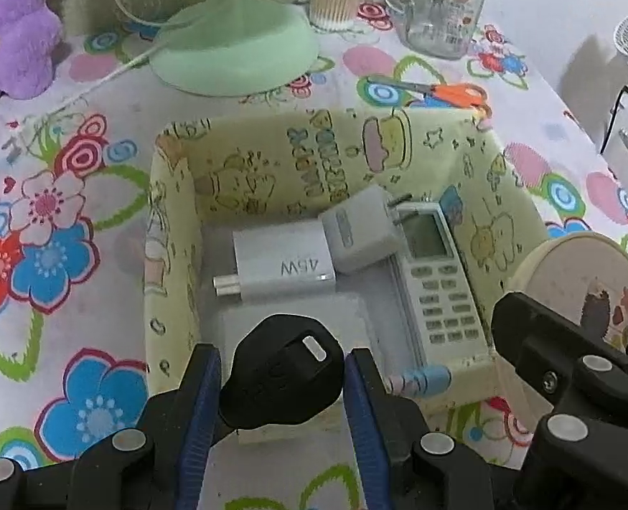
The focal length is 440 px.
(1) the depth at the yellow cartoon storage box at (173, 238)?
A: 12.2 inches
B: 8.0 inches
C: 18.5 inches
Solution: B
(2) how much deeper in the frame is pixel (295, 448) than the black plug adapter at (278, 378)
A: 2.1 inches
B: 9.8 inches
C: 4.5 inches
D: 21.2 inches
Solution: C
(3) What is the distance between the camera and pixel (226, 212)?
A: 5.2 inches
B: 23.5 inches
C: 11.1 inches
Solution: C
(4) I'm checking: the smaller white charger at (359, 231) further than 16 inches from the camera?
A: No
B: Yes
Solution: A
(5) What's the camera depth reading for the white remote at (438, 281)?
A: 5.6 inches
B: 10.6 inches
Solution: B
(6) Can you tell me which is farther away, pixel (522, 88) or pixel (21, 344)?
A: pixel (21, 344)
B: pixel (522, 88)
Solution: B
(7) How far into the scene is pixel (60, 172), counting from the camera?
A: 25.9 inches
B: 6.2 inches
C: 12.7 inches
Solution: C
